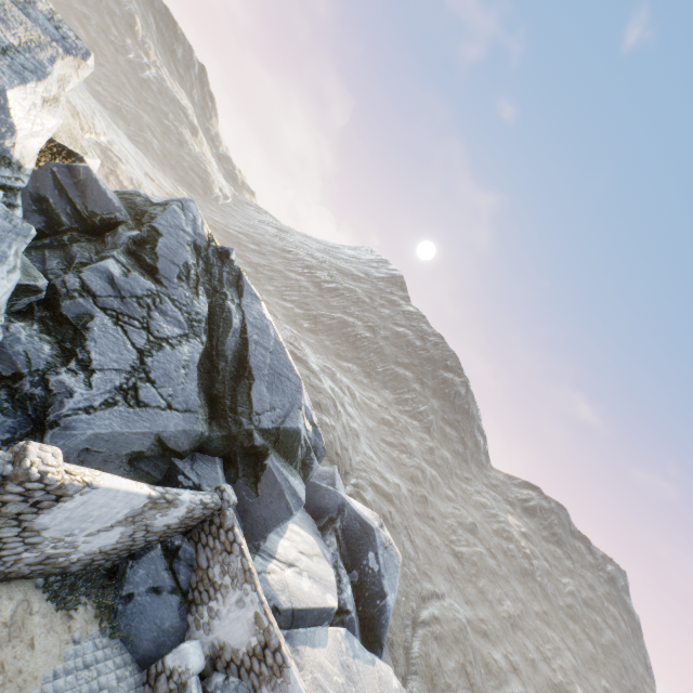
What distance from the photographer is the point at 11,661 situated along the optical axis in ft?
21.2

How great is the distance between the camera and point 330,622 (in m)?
13.4

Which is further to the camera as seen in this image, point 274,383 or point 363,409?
point 363,409

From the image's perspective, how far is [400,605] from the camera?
29.6m

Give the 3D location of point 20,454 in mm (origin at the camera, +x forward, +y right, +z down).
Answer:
(5438, -5123, 1691)

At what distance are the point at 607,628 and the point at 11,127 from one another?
366 feet

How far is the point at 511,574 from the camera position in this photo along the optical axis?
193ft

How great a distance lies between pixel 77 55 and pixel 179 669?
2010 centimetres

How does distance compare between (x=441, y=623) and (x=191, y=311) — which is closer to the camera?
(x=191, y=311)

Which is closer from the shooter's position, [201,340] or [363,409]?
[201,340]

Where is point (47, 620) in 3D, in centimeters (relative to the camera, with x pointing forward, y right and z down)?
(737, -637, 584)

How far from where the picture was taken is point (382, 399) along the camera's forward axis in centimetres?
7588

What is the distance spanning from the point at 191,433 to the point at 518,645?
55.9 metres

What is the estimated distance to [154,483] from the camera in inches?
444

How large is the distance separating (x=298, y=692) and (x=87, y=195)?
17.5 metres

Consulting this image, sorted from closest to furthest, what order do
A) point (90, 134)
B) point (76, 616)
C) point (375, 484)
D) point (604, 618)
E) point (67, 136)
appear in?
point (76, 616) < point (67, 136) < point (375, 484) < point (90, 134) < point (604, 618)

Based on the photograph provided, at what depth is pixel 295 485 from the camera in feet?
45.5

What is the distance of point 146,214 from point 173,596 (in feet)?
45.8

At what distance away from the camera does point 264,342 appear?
15.7 m

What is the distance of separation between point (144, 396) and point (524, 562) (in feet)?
257

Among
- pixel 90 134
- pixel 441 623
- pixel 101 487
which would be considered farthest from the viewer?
pixel 90 134

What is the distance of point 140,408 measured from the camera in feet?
32.5

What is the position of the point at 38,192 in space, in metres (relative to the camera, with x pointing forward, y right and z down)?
(13.12, -11.66, -5.84)
